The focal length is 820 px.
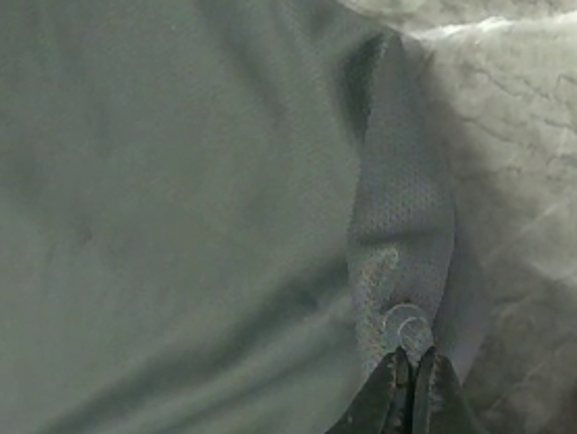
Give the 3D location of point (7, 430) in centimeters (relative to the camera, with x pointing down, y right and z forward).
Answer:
(6.7, -8.6, 27.1)

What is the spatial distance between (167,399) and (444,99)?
121mm

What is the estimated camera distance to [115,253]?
24.4cm

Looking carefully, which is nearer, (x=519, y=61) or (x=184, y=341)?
(x=519, y=61)

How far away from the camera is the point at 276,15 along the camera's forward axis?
0.212 metres

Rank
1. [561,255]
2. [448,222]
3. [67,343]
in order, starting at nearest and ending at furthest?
[448,222], [561,255], [67,343]

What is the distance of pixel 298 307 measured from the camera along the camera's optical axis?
23.0 centimetres

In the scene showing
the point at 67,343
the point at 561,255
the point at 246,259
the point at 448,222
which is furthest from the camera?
the point at 67,343

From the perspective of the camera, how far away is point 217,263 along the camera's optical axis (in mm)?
236

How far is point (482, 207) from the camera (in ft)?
0.691

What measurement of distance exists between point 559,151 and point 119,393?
0.147 m

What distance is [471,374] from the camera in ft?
0.731

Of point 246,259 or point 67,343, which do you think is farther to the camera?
point 67,343

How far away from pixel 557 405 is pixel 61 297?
146 mm

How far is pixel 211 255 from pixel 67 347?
0.056m

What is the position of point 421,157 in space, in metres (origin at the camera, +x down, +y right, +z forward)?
(-0.014, 0.031, 0.189)

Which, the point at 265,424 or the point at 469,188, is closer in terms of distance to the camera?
the point at 469,188

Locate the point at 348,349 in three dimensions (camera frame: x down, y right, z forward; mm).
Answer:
(37, 17, 229)

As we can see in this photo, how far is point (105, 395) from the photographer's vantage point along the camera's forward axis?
0.845 feet

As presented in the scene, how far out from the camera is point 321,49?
20.9 centimetres

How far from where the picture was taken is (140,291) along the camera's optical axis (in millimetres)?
245

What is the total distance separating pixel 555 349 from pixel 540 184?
0.151 ft

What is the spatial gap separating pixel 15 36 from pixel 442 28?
114 mm
